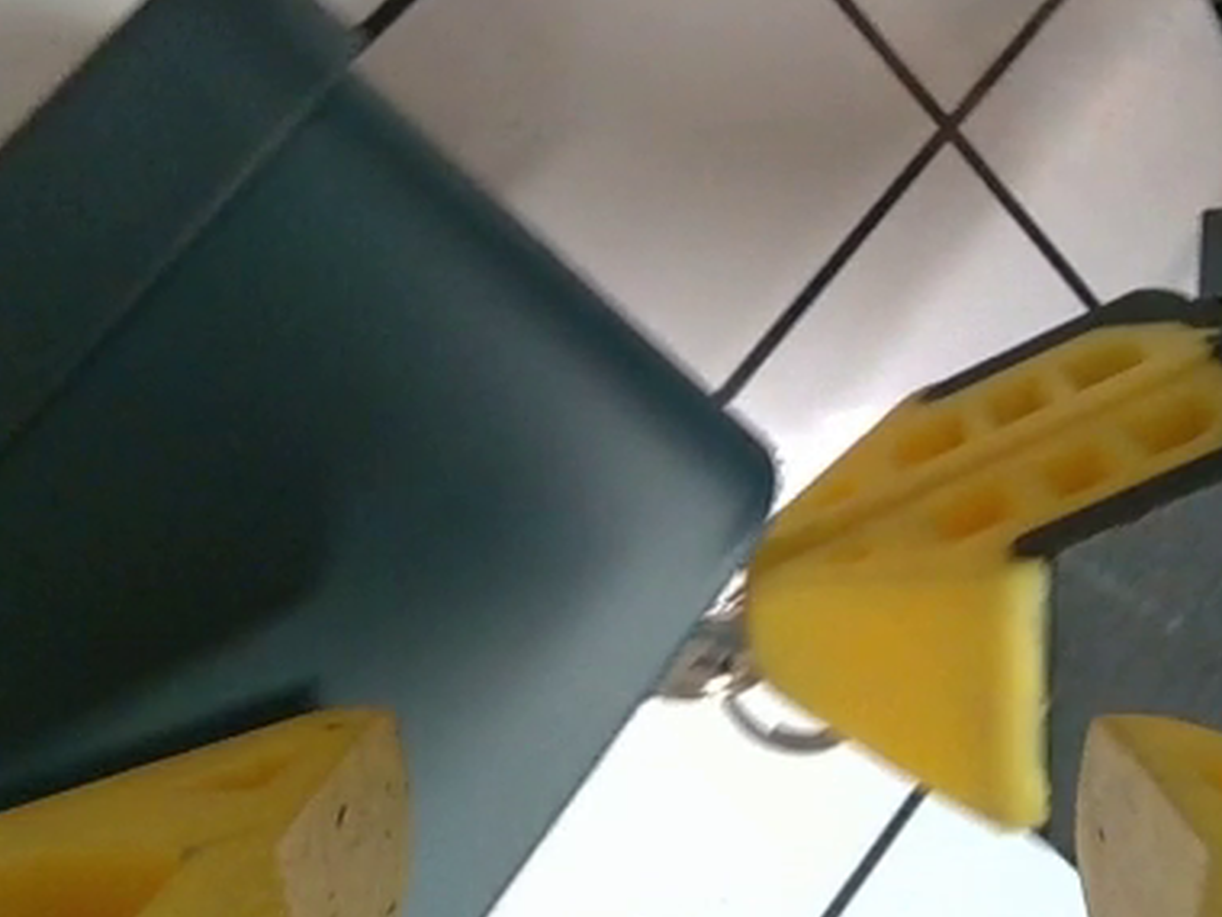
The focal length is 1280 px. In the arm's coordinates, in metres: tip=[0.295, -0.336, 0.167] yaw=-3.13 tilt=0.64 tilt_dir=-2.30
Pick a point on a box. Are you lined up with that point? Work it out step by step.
Box: pixel (184, 500)
Where the gripper would land, going straight down: (601, 672)
Gap right in the picture ≈ -0.037 m
Gap up in the picture ≈ 0.018 m
Picture right, in the arm's axes = (cos(yaw), sin(yaw)) = (cos(-3.13), sin(-3.13)) = (-1.000, -0.012)
Picture up, in the arm's axes = (-sin(yaw), cos(yaw)) = (0.012, -1.000)
Move = gap right × picture right + gap up × picture up = -0.037 × (-1.000, -0.012) + 0.018 × (0.012, -1.000) = (0.037, -0.018) m
New position = tip + move = (0.295, -0.336) + (0.037, -0.018) = (0.332, -0.354) m
Length of the move = √(0.037² + (-0.018)²) = 0.041 m
Lined up (within 0.02 m)? 0.041 ≥ 0.02, so no
